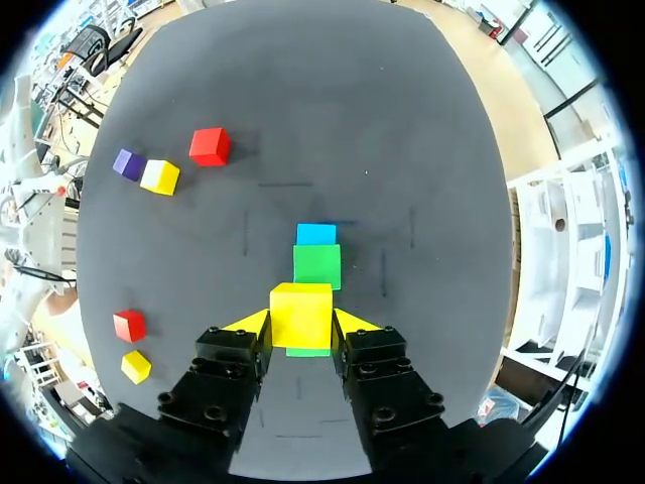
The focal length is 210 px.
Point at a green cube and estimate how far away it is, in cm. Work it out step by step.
Location: (316, 262)
Edges: (294, 267), (340, 267)
Span in the image = 340 - 294 = 46 px
True span ≈ 2.9 cm
Depth = focal length × true span / span in the image = 210 × 2.9 / 46 = 13.2 cm
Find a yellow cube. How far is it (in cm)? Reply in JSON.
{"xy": [159, 176], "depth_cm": 16.9}
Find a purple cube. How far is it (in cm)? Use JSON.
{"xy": [131, 165], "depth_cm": 17.8}
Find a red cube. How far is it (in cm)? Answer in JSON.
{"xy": [212, 143], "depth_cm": 17.2}
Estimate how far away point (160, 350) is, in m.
0.184
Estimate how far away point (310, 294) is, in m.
0.106
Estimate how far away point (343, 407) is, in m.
0.181
